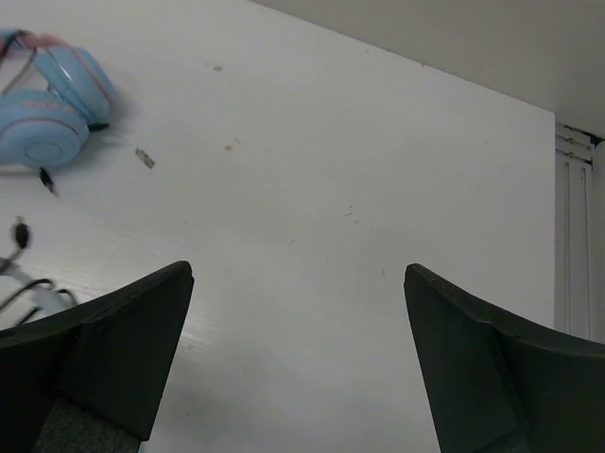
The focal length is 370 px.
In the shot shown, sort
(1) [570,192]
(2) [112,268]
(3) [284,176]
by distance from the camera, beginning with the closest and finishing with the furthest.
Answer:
(2) [112,268] < (3) [284,176] < (1) [570,192]

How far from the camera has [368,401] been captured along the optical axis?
395 millimetres

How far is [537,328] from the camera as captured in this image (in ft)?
0.274

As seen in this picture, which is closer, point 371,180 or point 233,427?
point 233,427

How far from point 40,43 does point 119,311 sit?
504 millimetres

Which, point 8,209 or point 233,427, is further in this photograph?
point 8,209

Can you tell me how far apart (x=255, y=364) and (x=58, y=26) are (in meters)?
0.506

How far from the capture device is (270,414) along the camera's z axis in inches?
14.69

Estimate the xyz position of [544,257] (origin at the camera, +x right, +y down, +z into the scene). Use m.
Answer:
(0.320, 0.046, 0.502)

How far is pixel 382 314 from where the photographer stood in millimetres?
431

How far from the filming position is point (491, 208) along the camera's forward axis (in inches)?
20.26

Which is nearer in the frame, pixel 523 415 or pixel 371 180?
pixel 523 415

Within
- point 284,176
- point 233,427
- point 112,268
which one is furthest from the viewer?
point 284,176

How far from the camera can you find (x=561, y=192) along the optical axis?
56.2 cm

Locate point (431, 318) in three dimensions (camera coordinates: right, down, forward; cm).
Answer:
(3.8, 3.0, 11.7)

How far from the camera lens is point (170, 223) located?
1.389 feet

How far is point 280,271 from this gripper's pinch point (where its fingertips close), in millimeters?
282

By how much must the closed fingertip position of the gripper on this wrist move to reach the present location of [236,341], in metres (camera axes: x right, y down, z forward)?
(-0.073, 0.105, 0.243)

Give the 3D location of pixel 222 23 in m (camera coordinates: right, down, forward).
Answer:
(-0.130, -0.296, 0.542)

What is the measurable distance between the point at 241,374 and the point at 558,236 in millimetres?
470

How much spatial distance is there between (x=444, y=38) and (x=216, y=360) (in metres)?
0.530

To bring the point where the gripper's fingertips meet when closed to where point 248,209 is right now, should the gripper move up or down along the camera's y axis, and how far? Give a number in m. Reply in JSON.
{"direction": "up", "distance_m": 0.036}

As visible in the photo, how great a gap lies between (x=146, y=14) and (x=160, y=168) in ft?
0.819

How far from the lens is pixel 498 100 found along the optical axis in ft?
1.939

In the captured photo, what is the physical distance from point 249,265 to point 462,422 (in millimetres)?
348

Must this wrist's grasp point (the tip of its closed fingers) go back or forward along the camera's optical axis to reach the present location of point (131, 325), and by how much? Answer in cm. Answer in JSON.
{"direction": "back", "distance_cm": 4.8}

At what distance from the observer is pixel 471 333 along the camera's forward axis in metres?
0.088
